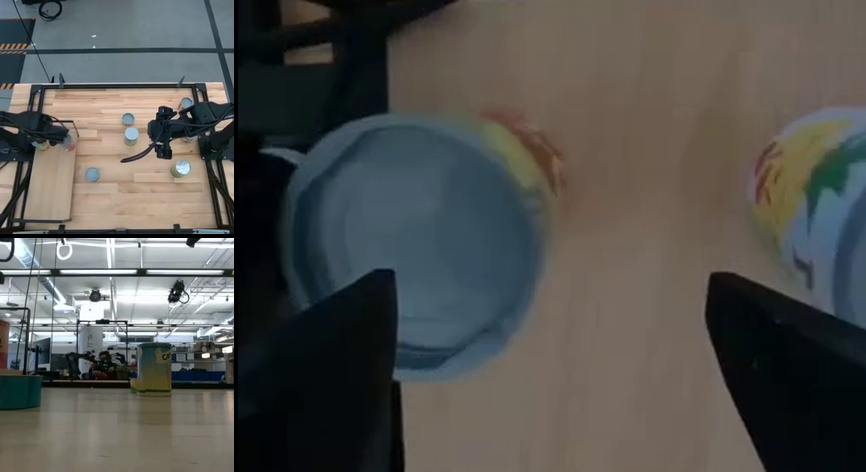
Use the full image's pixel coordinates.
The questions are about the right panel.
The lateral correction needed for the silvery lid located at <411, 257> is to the left.
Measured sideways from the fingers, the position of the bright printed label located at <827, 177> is 6.4 centimeters to the right.
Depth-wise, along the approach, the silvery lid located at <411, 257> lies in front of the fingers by 2.7 centimeters.
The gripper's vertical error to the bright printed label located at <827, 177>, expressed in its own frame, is 1.6 centimeters up.
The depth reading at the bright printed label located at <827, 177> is 13.1 centimeters.
